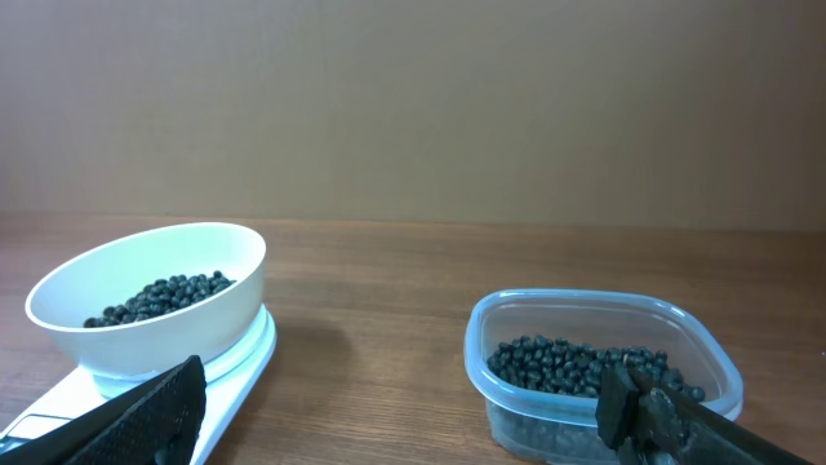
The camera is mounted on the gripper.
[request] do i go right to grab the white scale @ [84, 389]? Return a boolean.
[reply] false
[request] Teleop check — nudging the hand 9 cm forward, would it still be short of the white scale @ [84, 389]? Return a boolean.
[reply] true
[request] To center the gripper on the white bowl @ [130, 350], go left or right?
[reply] left
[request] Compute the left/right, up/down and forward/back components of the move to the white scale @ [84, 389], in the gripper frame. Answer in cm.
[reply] left: 25.3 cm, down: 17.4 cm, forward: 16.9 cm
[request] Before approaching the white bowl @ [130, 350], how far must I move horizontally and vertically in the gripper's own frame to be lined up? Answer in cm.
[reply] left: 18.4 cm, down: 11.3 cm
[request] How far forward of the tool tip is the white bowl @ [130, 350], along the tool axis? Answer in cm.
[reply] 14.3 cm
